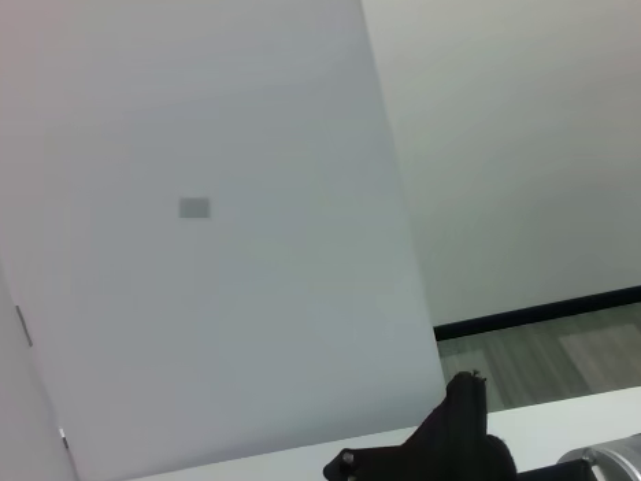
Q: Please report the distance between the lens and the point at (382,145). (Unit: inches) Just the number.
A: 32.2
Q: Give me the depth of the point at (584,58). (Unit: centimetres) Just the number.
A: 261.7
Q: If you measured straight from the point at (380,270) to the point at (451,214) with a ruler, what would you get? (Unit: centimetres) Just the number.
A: 196.3
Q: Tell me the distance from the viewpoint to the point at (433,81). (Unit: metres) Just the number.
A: 2.616
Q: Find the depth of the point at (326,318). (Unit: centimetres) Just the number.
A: 85.4
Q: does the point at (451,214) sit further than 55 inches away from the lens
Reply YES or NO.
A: YES.
